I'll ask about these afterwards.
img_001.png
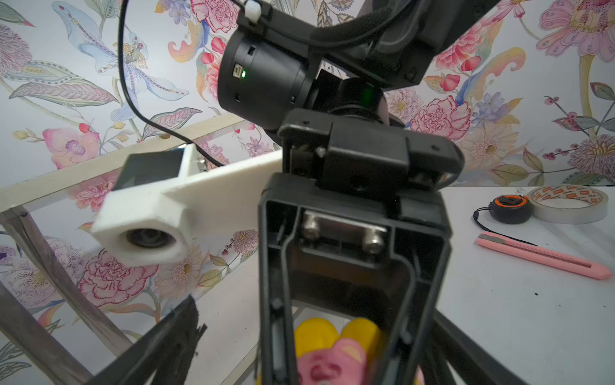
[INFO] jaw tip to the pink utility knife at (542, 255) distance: 0.43 metres
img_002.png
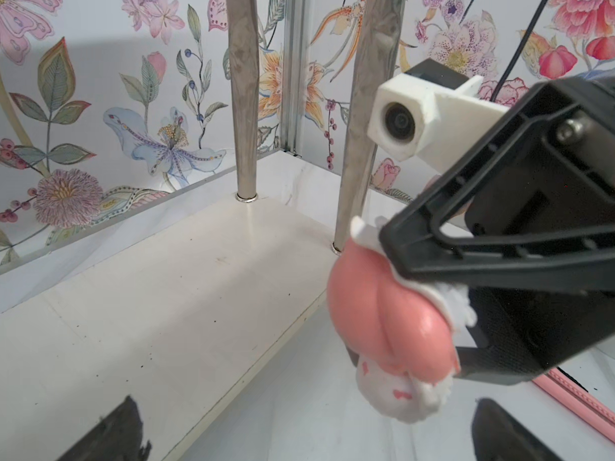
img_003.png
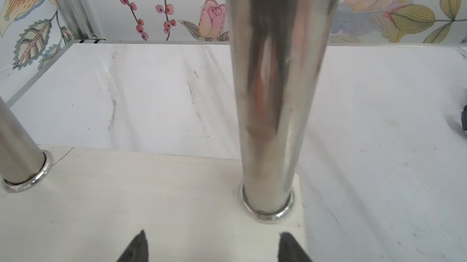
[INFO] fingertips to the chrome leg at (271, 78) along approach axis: 0.02 metres
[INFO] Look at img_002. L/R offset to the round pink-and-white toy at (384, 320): Right by 0.02 metres
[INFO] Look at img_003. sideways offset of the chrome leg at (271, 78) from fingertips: Right by 0.02 metres
